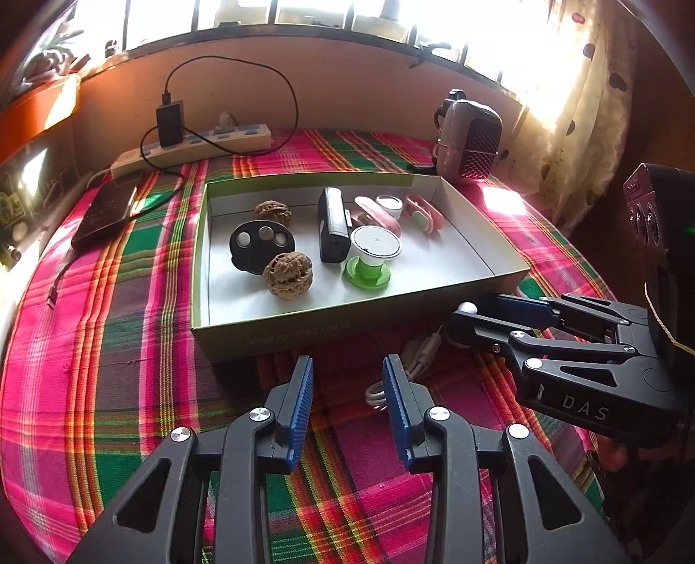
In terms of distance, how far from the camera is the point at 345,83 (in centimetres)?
39.2

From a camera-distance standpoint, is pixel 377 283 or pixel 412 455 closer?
pixel 412 455

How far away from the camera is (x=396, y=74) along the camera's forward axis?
1.293 feet

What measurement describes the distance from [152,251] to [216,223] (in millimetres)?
62

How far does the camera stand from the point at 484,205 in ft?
1.08

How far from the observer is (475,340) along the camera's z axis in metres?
0.13

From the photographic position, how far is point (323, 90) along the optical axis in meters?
0.39

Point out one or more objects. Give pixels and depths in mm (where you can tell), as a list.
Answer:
- dark phone (109,208)
- black disc (261,243): 173 mm
- bundled grey cable (428,350)
- black block (332,226): 180 mm

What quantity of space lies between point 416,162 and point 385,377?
39.8 cm

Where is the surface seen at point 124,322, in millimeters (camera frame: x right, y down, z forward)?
(-151, 19, 134)

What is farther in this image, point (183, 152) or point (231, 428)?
point (183, 152)

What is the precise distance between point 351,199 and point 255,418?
224 mm

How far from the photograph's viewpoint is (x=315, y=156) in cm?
33.9

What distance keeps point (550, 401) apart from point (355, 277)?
141 millimetres

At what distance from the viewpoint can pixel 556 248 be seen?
11.96 inches

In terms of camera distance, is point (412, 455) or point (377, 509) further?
point (377, 509)

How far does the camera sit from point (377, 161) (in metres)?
0.36

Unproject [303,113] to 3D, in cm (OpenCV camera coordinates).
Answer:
(-8.3, -34.4, 41.9)
